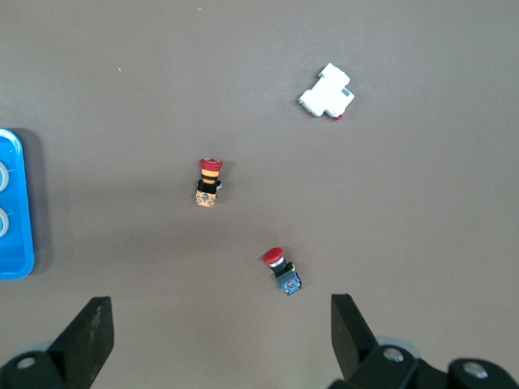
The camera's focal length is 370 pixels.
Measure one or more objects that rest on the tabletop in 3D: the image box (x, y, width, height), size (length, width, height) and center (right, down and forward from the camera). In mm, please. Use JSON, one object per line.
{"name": "small toy figure", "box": [263, 247, 39, 49], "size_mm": [82, 38, 30], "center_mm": [41, 131, 663]}

